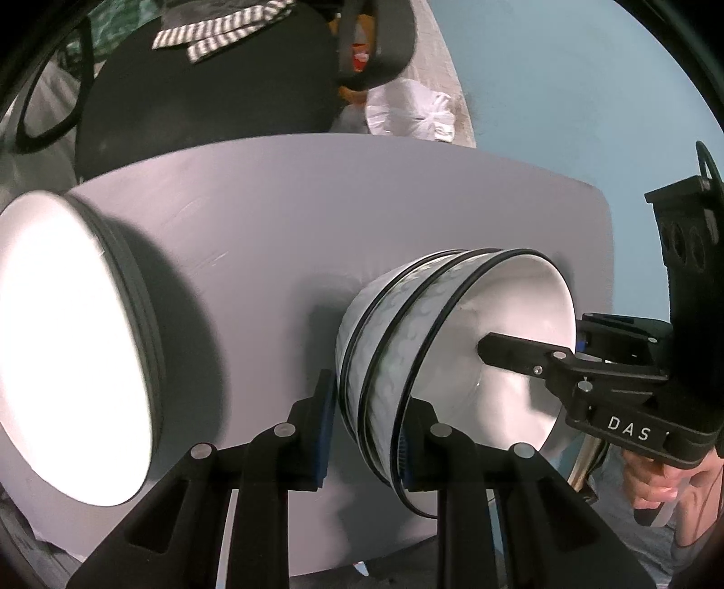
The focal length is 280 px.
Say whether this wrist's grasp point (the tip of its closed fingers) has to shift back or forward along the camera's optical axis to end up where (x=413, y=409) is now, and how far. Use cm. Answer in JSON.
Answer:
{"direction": "back", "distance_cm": 4.0}

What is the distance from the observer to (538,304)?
0.116 meters

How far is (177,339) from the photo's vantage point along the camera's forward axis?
0.130 metres

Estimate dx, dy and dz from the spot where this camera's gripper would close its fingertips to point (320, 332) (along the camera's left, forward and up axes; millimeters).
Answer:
(23, 28, 20)

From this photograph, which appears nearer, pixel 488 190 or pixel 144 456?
pixel 144 456

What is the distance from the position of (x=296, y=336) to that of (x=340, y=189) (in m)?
0.088

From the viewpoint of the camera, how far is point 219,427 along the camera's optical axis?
5.68 inches

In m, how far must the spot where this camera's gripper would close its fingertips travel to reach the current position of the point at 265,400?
0.065

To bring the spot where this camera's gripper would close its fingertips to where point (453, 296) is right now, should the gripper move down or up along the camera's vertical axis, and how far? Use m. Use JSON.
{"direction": "up", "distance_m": 0.037}

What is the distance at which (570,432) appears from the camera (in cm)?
29.1

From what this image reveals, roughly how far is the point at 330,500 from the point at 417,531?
0.420 ft

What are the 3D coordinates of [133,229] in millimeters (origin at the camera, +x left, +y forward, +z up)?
(126, 111, 43)

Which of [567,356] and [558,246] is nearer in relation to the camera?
[567,356]

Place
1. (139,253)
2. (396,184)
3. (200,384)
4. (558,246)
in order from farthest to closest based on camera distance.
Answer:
(558,246), (396,184), (200,384), (139,253)

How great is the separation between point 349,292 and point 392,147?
98 mm

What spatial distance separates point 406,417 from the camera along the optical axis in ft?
0.283

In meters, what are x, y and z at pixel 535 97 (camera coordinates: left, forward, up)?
(-0.310, 0.315, 0.373)

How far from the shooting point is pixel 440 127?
0.495m

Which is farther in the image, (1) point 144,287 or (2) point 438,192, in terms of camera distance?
(2) point 438,192

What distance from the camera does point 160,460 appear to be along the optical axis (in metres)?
0.132

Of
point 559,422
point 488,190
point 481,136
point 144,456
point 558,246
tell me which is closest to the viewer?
point 144,456

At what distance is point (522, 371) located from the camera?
11.6cm

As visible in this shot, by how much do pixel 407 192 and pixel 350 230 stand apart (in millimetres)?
46

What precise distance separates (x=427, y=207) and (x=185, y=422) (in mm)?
206

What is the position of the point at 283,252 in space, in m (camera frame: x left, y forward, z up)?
(0.042, 0.144, 0.029)

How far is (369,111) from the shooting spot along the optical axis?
0.512 meters

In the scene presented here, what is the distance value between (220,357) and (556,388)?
0.555 feet
